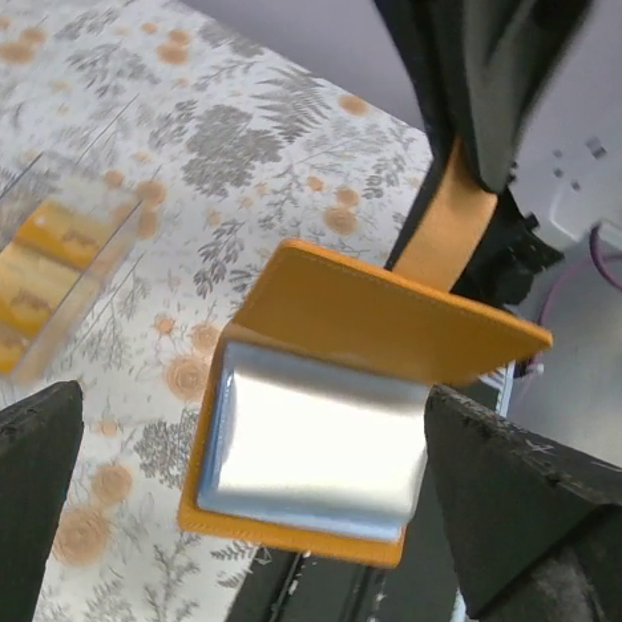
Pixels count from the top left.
To grasp the card holder seen at <396, 342>, the jaws have to slide right.
Along the tool axis, the card holder seen at <396, 342> sits beyond the tool tip by 4.9 centimeters.
